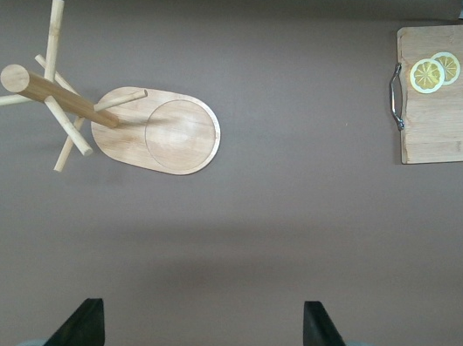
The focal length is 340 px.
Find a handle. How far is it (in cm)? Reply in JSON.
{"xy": [399, 120], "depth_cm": 59.2}
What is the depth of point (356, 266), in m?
0.61
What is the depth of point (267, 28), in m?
0.58
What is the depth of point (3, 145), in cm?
57.3
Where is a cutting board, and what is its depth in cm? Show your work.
Location: (449, 120)
Opposite edges: (449, 25), (454, 160)
Size in pixels = sqrt((454 - 449)^2 + (160 - 25)^2) = 135 px
Physical size: about 23.4 cm
Depth = focal length * physical size / size in pixels = 340 * 23.4 / 135 = 58.9 cm
